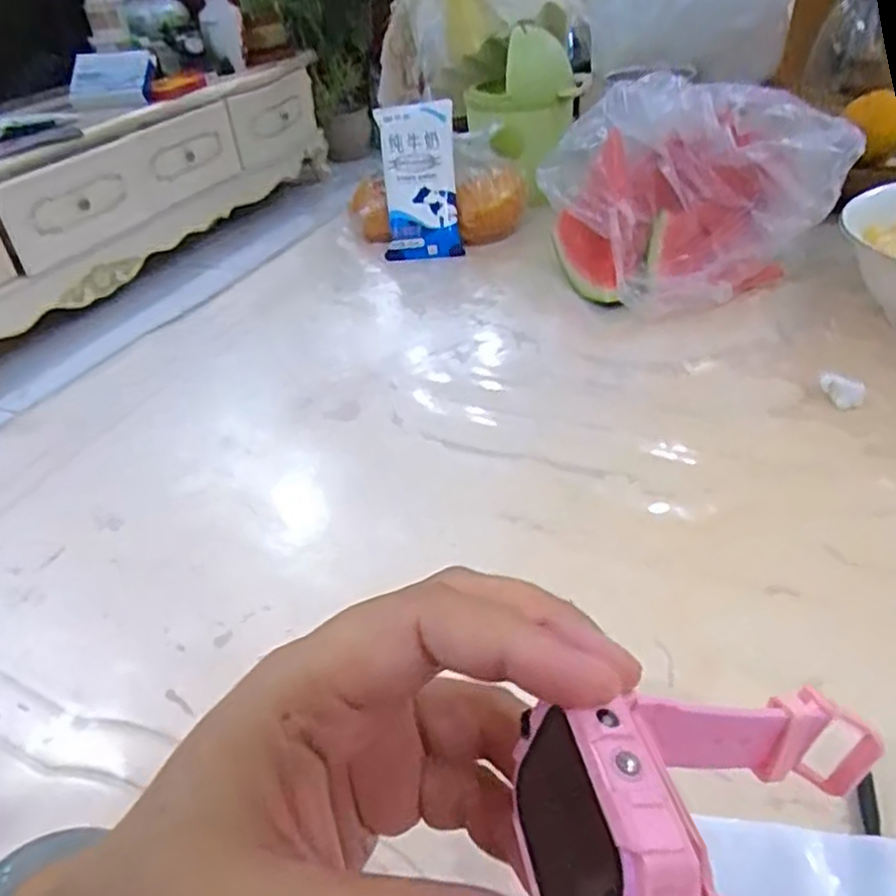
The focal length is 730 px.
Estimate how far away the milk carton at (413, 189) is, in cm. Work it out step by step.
Edge pixels: (412, 104), (425, 259)
Real size ≈ 17.6 cm
Apparent size = √((425 - 412)² + (259 - 104)²) = 156 px
Depth = focal length × real size / apparent size = 730 × 17.6 / 156 = 82.4 cm
